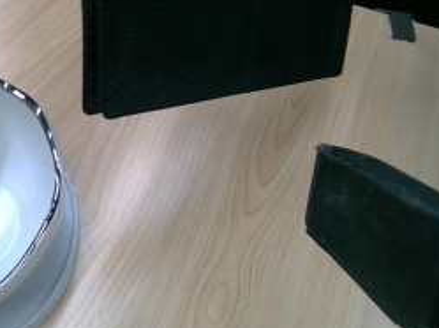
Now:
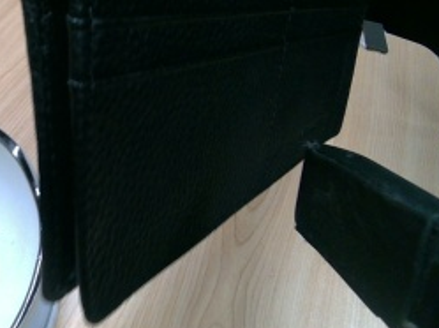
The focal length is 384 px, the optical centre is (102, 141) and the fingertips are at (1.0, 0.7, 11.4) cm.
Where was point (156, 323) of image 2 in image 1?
[164, 278]
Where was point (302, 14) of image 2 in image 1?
out of view
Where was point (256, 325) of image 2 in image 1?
[261, 286]
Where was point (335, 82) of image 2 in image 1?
[326, 35]
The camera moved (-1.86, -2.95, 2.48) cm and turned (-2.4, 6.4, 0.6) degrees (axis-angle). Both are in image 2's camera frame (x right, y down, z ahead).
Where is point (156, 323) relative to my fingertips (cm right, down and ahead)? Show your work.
In image 1: (164, 278)
Lens distortion: small
Corrected for the turn = (164, 278) rotated by (2.4, -6.4, -0.6) degrees = (121, 258)
Disparity in y = 258 - 323 = -65 px
Pixels from centre = 258 - 141 = 117 px
Depth = (focal length × move down - pixels from centre × move ahead) / disparity = (384 × (-2.95) - 117 × 2.48) / (-65) = (-1132.8 - 290.16) / (-65) = -1422.96 / (-65) = 21.9 cm
Right of the camera = (x - centre x) × depth / focal length = (156 - 102) × 21.9 / 384 = 3.1 cm
Down from the camera = (y - centre y) × depth / focal length = (323 - 141) × 21.9 / 384 = 10.4 cm
From the fingertips = (right, down, depth) - fingertips = (3.1, 10.4, 21.9) - (1.0, 0.7, 11.4) = (2.1, 9.7, 10.5) cm
Would closing now pinch that exact spot? no
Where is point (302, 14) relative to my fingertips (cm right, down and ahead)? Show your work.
In image 1: out of view, so can't triangulate
Estimated depth ≈ 12.8 cm
Right of the camera = (x - centre x) × depth / focal length = (302 - 102) × 12.8 / 384 = 6.7 cm
Down from the camera = (y - centre y) × depth / focal length = (14 - 141) × 12.8 / 384 = -4.2 cm
From the fingertips = (right, down, depth) - fingertips = (6.7, -4.2, 12.8) - (1.0, 0.7, 11.4) = (5.7, -4.9, 1.4) cm
Would closing now pinch that exact spot? no
